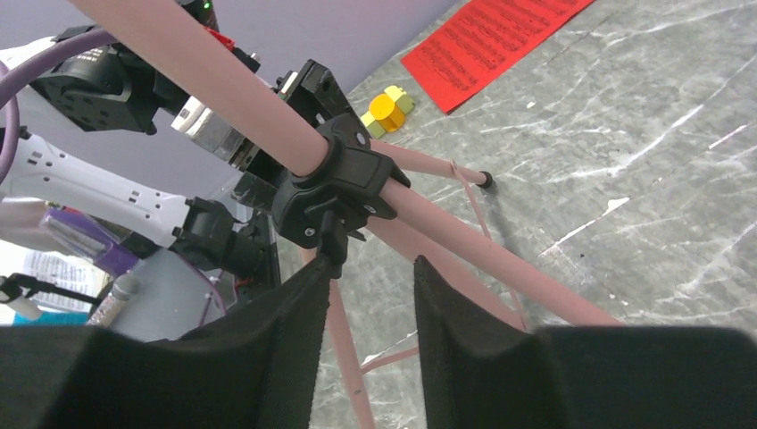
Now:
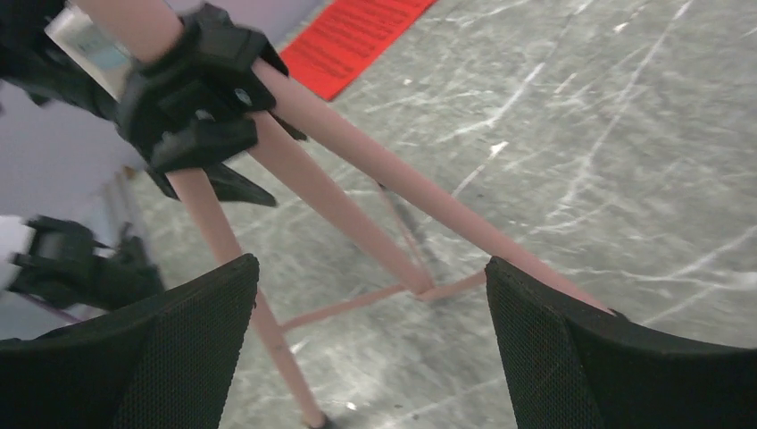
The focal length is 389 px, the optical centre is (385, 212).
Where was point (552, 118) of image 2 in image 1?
[695, 180]
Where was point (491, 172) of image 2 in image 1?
[600, 231]
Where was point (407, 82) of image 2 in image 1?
[530, 105]
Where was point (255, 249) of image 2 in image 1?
[354, 252]
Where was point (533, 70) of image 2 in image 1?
[686, 113]
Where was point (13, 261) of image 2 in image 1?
[174, 232]
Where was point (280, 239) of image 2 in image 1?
[376, 249]
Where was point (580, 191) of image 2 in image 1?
[709, 282]
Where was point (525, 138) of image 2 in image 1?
[653, 198]
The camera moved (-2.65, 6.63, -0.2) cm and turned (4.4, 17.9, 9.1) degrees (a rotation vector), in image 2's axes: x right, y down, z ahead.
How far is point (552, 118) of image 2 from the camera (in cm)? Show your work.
Match in image 1: (695, 180)
Lens distortion: small
With the camera's turn undone = (695, 180) rotated by (-4.4, -17.9, -9.1) degrees = (526, 181)
Disparity in y = 181 - 118 = 63 px
Pixels from centre = 181 - 212 = -31 px
Depth = (focal length * move down - pixels from centre * move ahead) / disparity = (389 * 6.63 - (-31) * (-0.2)) / 63 = (2579.07 - 6.2) / 63 = 2572.87 / 63 = 40.8 cm
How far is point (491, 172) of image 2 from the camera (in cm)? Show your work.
Match in image 1: (600, 231)
Lens distortion: small
With the camera's turn undone = (600, 231) rotated by (-4.4, -17.9, -9.1) degrees = (464, 236)
Disparity in y = 236 - 172 = 64 px
Pixels from centre = 236 - 212 = 24 px
Depth = (focal length * move down - pixels from centre * move ahead) / disparity = (389 * 6.63 - 24 * (-0.2)) / 64 = (2579.07 - (-4.8)) / 64 = 2583.87 / 64 = 40.4 cm
